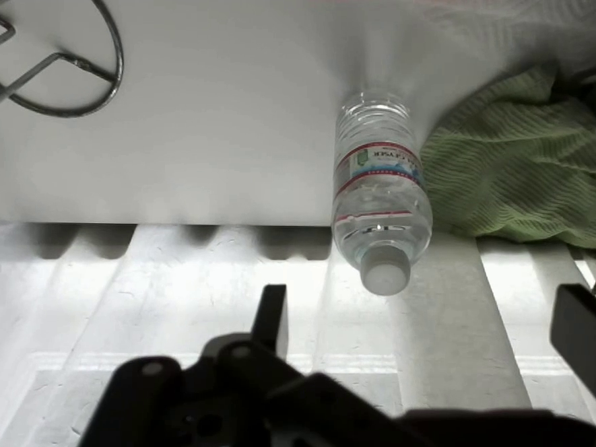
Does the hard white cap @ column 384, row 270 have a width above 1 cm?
yes
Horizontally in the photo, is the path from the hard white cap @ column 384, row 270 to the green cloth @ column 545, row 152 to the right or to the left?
right
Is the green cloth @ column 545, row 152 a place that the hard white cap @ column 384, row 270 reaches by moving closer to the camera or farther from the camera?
farther
